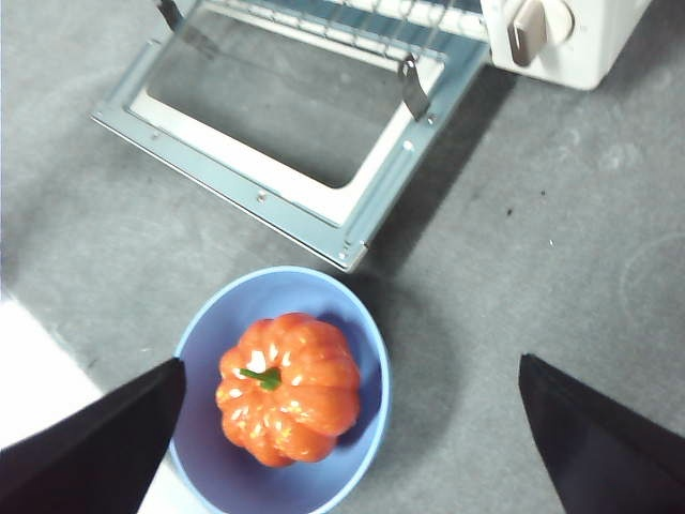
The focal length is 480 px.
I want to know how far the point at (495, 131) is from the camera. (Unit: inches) 12.4 inches
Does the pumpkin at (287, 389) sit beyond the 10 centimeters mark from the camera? Yes
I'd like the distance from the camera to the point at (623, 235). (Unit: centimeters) 26.7 centimeters
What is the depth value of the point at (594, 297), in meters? 0.263 meters
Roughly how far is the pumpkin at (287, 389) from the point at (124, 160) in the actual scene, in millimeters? 301 millimeters
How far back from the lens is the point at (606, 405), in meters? 0.093 meters
